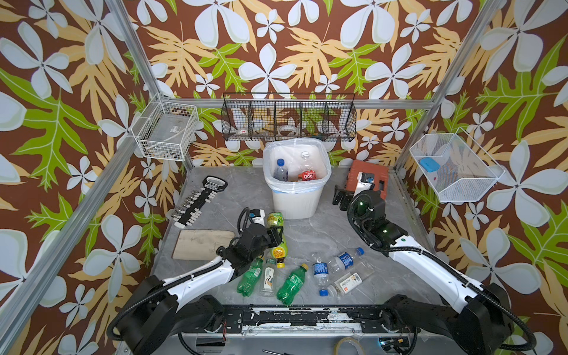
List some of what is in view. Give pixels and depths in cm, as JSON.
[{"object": "white wire basket", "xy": [164, 130], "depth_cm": 86.5}, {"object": "black base rail", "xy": [244, 320], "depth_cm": 76.3}, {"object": "clear tape roll", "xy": [286, 129], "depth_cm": 99.7}, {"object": "black screwdriver bit holder", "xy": [184, 216], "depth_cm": 101.4}, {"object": "blue cap water bottle", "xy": [344, 260], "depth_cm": 84.3}]
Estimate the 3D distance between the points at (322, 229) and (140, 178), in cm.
77.7
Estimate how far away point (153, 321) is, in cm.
41.2
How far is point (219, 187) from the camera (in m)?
1.126
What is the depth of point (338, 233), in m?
0.976
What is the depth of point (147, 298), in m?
0.412
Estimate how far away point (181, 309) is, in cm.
47.5
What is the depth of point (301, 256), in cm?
90.6
